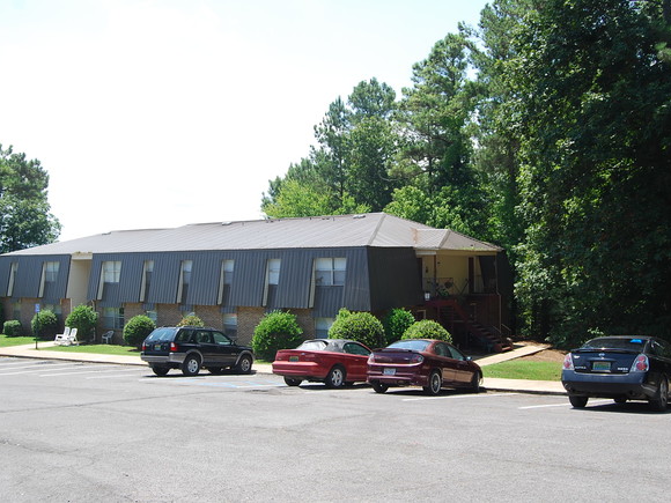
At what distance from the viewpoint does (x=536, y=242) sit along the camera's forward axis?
27940mm

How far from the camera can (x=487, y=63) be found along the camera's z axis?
50246 mm

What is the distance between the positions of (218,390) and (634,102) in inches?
619

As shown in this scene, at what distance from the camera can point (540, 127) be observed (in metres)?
26.6

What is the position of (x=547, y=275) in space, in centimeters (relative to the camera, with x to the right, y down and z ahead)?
(866, 99, 2901)

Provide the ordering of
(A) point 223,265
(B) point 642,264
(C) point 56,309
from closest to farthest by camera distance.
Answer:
(B) point 642,264 < (A) point 223,265 < (C) point 56,309

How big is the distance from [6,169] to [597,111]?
160ft

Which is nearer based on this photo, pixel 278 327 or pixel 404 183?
pixel 278 327

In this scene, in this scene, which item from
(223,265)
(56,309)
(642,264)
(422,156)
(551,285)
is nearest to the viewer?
(642,264)

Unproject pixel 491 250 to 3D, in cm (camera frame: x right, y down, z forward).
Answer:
(809, -6, 3694)

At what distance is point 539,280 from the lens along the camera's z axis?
29.5m

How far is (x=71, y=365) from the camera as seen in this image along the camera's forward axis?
3183 centimetres

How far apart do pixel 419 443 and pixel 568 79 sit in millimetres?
18840

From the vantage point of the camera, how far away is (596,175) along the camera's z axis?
83.2ft

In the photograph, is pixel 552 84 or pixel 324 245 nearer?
pixel 552 84

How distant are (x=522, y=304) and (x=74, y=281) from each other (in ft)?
92.5

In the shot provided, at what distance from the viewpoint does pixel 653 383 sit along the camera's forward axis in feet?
48.4

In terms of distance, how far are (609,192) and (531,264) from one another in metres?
5.58

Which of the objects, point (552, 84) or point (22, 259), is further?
point (22, 259)

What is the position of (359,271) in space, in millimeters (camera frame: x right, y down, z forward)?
(1018, 845, 30462)

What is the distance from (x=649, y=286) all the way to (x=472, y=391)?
7388 mm

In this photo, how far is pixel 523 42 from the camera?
89.2 feet

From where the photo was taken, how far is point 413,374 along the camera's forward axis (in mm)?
18220
